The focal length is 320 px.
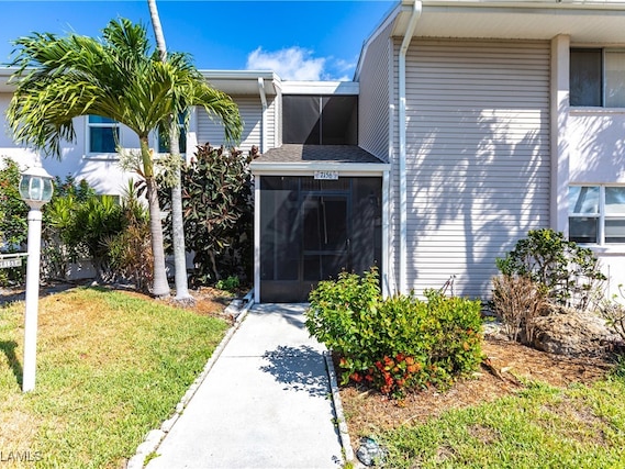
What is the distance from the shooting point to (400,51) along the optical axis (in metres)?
6.92

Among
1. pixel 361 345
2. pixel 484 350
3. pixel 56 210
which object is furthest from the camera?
pixel 56 210

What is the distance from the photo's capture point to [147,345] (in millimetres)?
4699

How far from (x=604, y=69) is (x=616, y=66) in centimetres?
30

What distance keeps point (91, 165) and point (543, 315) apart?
1175cm

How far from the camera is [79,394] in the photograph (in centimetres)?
345

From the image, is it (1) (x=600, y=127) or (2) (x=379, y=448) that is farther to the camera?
(1) (x=600, y=127)

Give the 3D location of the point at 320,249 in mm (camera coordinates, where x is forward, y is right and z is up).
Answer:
(7287, 179, -352)

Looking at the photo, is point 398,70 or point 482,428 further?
point 398,70

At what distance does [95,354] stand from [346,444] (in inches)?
143

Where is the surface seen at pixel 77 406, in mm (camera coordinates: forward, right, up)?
(3231, -2351, -1726)

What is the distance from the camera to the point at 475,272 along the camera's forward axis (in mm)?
7161

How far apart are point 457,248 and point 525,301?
240cm

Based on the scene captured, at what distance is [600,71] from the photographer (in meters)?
7.13

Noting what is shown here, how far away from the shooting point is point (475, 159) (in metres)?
7.16

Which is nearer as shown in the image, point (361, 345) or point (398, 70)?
point (361, 345)

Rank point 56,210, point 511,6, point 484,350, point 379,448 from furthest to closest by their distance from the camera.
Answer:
point 56,210
point 511,6
point 484,350
point 379,448

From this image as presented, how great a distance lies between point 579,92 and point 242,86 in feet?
27.6

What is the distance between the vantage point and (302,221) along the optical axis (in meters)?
7.25

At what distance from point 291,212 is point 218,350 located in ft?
11.5

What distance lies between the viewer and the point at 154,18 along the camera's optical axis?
20.2 feet

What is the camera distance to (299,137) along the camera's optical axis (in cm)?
1050

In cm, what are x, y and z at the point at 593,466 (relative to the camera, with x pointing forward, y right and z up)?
(244, 218, -180)
